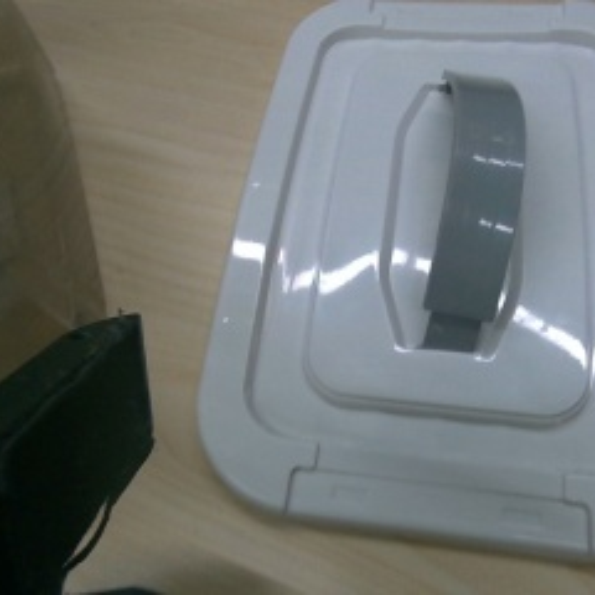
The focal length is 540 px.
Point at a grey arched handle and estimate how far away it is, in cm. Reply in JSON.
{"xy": [487, 169], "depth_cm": 17.7}
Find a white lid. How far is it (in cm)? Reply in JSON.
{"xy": [370, 430], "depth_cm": 18.4}
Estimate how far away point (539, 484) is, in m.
0.170
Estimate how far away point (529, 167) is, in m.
0.225
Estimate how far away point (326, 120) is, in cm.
24.1
